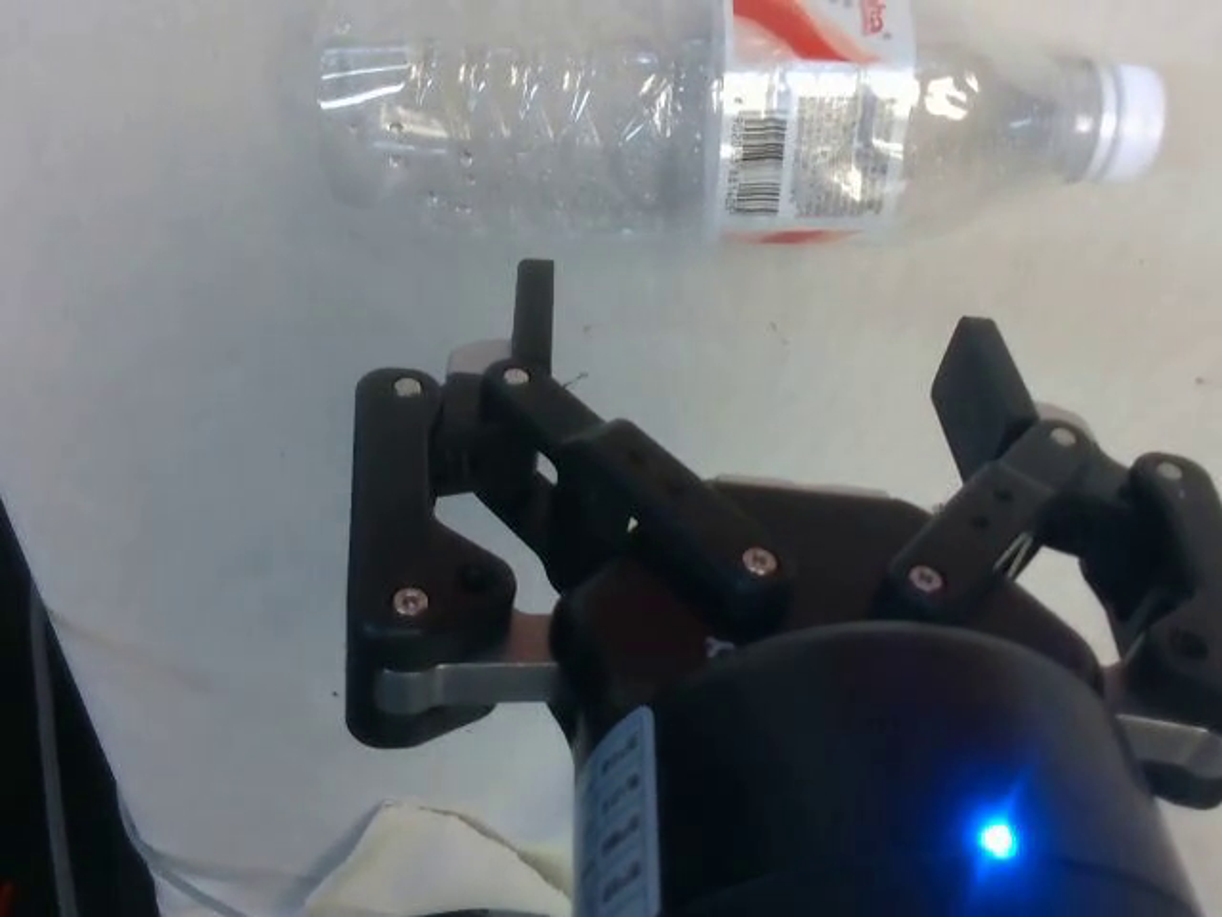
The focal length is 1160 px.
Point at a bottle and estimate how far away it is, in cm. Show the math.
Location: (783, 119)
Opposite edges: (323, 121), (1163, 121)
Size in the image = 1163 − 323 = 840 px
Actual size ≈ 22.0 cm
Depth = focal length × actual size / size in the image = 1160 × 22.0 / 840 = 30.4 cm
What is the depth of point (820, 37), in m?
0.29
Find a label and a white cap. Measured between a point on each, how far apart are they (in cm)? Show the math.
Label: pixel (821, 75), depth ≈ 29.1 cm
White cap: pixel (1135, 96), depth ≈ 31.0 cm
Offset across the image ≈ 8.6 cm
Depth offset = 31.0 − 29.1 = 1.9 cm
Straight-line distance = √(offset across the image² + depth offset²) = √(8.6² + 1.9²) = 8.8 cm
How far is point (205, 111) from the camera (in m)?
0.36
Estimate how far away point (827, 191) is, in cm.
30.5
